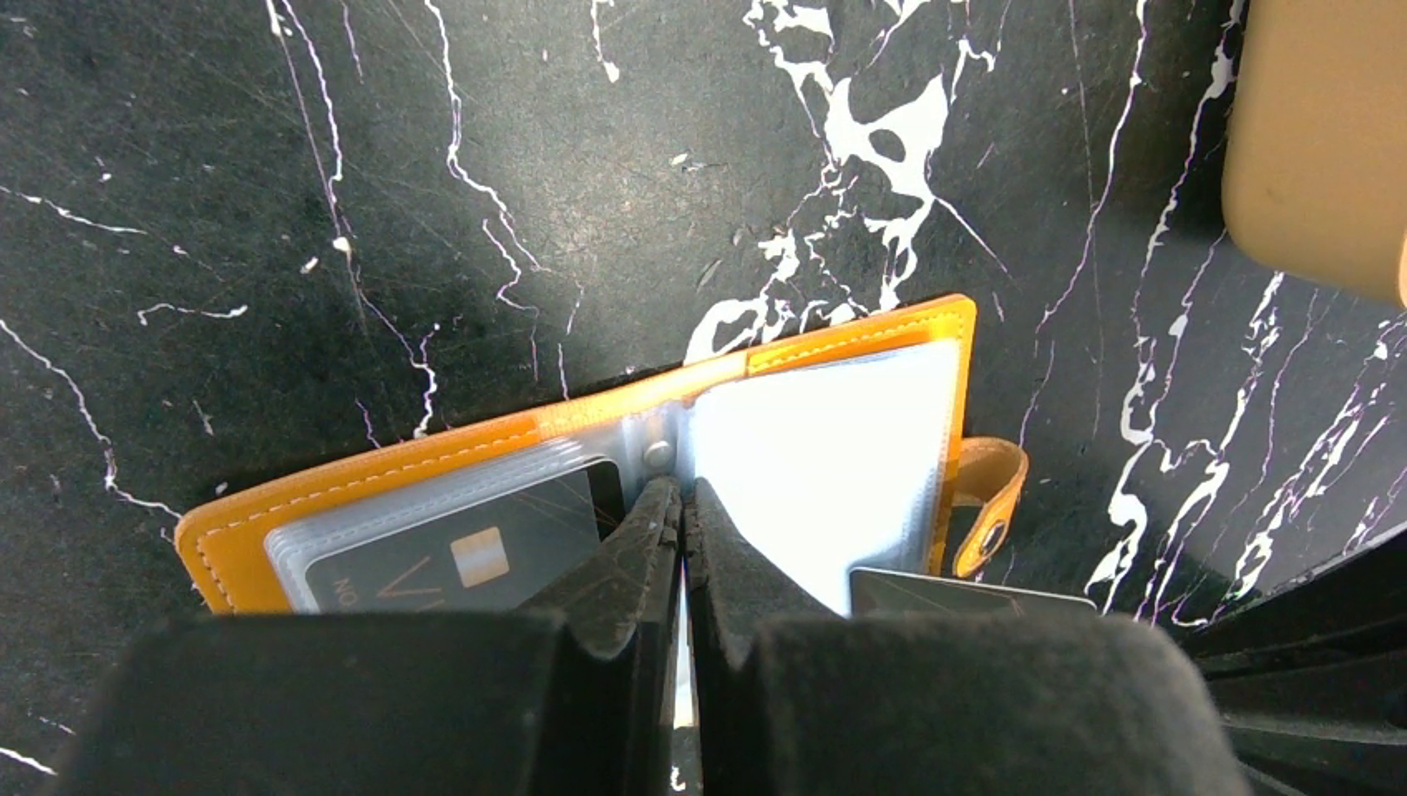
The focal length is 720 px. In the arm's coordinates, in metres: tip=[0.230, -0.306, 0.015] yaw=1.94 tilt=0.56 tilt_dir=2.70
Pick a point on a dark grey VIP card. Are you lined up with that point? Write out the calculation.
Dark grey VIP card: pixel (477, 559)
Going straight down, the gripper lands at: (673, 482)
Error right in the image ≈ -0.043 m
Error up in the image ≈ -0.005 m
Image right, in the arm's axes = (cos(yaw), sin(yaw)) = (cos(1.94), sin(1.94)) = (-0.361, 0.933)
Image up, in the arm's axes = (-sin(yaw), cos(yaw)) = (-0.933, -0.361)
Move = error right × image right + error up × image up = -0.043 × (-0.361, 0.933) + (-0.005) × (-0.933, -0.361) = (0.020, -0.038) m
Goal = tip + move = (0.230, -0.306) + (0.020, -0.038) = (0.250, -0.344) m
Length of the move = √(0.020² + (-0.038)²) = 0.043 m
Lined up (within 0.02 m)? 0.043 ≥ 0.02, so no
